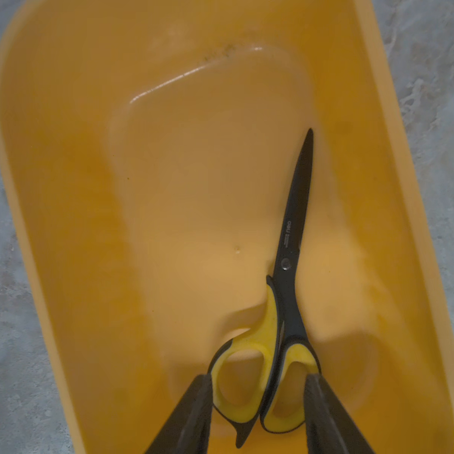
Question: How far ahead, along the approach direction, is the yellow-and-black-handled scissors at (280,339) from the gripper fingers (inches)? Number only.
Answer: 2.0

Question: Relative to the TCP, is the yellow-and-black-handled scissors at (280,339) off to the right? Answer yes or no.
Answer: yes

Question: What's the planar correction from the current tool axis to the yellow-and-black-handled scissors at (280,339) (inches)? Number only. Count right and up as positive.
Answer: [0.5, -1.3]

